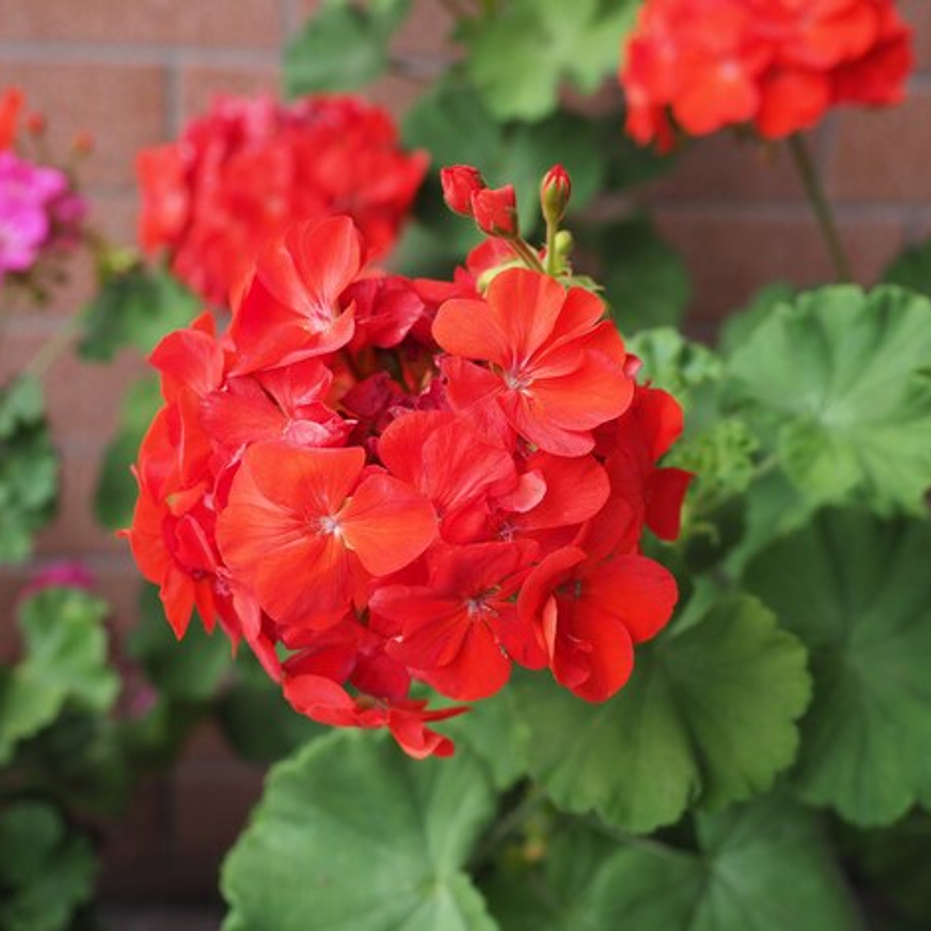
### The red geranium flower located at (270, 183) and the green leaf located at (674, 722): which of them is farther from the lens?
The red geranium flower.

